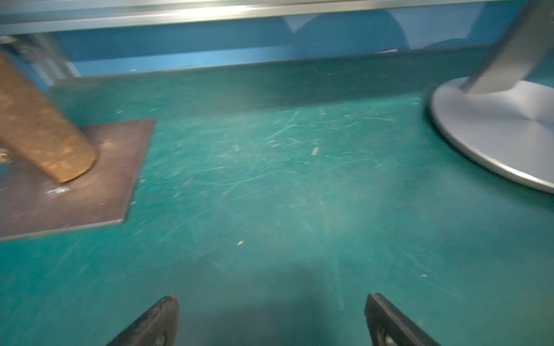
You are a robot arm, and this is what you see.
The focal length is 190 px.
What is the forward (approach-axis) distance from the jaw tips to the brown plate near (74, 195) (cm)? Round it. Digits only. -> 10
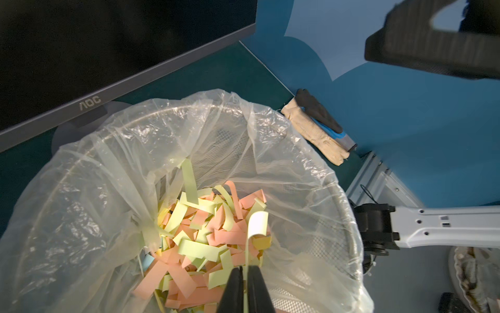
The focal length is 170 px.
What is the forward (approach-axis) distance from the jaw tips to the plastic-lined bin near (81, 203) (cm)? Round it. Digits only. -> 3
